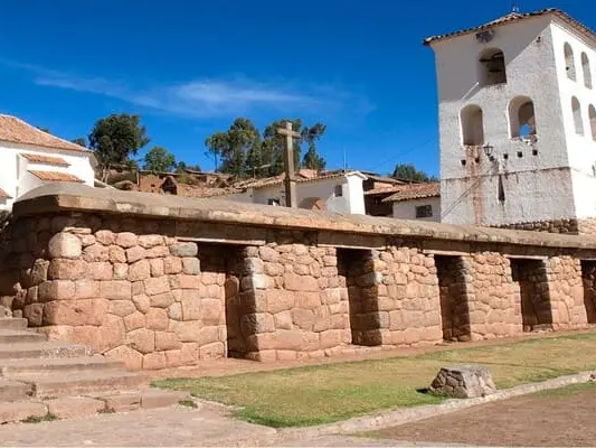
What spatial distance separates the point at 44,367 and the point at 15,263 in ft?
6.73

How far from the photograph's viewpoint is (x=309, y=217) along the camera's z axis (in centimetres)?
970

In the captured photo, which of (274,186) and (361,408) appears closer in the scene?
(361,408)

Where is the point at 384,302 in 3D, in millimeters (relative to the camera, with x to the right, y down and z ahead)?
(1294, 1189, 10693)

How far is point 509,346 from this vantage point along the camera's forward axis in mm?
11038

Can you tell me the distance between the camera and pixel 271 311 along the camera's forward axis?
9.05 meters

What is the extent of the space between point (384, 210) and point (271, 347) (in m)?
32.5

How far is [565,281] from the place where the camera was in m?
15.5

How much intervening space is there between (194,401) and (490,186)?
23.1 meters

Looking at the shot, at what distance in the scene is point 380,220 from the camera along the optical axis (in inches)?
438

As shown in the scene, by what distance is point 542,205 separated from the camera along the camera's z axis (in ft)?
85.9

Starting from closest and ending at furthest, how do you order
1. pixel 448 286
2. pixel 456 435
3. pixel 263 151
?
pixel 456 435 < pixel 448 286 < pixel 263 151

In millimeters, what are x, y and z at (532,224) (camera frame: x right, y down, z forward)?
(8618, 21, 26287)

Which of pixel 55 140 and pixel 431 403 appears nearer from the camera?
pixel 431 403

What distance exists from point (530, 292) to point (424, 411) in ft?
32.3

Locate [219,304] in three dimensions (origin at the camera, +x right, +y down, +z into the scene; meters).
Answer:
(-0.99, 1.01, 8.88)

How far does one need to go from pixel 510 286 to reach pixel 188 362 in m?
7.78

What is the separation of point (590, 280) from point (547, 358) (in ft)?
28.1

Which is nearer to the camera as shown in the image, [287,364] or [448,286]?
[287,364]

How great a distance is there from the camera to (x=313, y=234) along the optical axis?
9.95 meters

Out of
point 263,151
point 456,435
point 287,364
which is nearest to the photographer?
point 456,435

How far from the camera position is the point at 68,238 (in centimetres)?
714

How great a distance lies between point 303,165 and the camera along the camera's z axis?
60.4m
